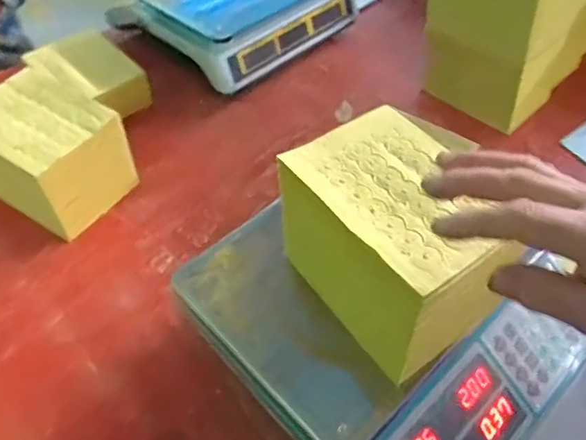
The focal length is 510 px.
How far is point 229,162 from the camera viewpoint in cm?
70.7

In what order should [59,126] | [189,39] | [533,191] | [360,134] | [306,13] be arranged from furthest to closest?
[306,13]
[189,39]
[59,126]
[360,134]
[533,191]

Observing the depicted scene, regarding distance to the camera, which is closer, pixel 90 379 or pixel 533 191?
pixel 533 191

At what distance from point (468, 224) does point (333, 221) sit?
12.3 cm

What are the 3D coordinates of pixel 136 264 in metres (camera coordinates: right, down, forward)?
(-0.182, 0.052, 0.607)

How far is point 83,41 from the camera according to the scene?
0.77 metres

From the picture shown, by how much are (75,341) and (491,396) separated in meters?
0.42

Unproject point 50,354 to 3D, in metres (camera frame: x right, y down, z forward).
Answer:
(-0.246, 0.137, 0.536)

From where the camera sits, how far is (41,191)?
568 millimetres

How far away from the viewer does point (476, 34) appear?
2.254 feet

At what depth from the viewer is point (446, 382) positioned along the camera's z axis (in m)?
0.42

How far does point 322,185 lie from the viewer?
1.246 ft

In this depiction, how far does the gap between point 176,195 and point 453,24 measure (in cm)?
44.5

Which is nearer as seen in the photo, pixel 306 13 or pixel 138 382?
pixel 138 382

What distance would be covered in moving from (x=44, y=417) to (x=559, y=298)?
1.529ft

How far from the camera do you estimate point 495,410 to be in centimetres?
43.4

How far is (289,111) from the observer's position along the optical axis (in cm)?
77.9

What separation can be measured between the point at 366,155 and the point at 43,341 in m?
0.39

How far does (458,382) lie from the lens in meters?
0.43

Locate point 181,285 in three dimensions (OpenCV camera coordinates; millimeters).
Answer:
(-101, 59, 468)

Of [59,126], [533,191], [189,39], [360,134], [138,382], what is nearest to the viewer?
[533,191]

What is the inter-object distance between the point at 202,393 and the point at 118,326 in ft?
0.40

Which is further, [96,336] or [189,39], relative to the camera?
[189,39]
